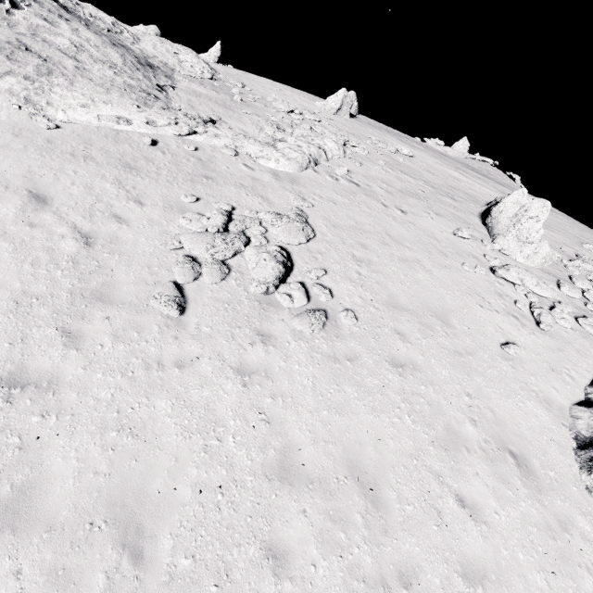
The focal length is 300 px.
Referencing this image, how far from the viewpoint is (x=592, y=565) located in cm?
618

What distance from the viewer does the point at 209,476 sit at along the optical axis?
5.39m

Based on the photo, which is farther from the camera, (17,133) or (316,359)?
(17,133)

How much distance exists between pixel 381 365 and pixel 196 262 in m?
6.01

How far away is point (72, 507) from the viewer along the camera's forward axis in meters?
4.65

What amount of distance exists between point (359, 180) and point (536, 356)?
11.8 meters

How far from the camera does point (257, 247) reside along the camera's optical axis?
947 cm

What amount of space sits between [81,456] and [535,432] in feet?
34.5

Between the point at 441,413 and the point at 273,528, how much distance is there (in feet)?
15.9

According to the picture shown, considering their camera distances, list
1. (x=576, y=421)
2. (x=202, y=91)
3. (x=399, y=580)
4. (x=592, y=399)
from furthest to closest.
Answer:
(x=202, y=91)
(x=592, y=399)
(x=576, y=421)
(x=399, y=580)

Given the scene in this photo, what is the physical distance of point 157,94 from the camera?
1705 cm

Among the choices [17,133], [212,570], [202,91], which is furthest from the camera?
[202,91]

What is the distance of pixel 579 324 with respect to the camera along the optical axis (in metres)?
12.1

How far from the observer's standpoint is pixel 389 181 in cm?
1806

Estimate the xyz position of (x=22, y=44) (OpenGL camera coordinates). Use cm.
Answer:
(-1185, 1093, -1284)

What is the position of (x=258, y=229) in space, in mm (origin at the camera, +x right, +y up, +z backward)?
(-1328, 2377, -10492)

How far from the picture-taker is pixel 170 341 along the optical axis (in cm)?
687

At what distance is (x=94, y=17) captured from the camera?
21.2 metres

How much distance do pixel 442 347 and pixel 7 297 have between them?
1125cm

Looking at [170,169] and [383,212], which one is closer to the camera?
[170,169]

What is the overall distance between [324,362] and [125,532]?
495cm

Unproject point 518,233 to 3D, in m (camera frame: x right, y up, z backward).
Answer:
(10.79, 3.04, -14.42)

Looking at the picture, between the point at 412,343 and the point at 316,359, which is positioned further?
the point at 412,343
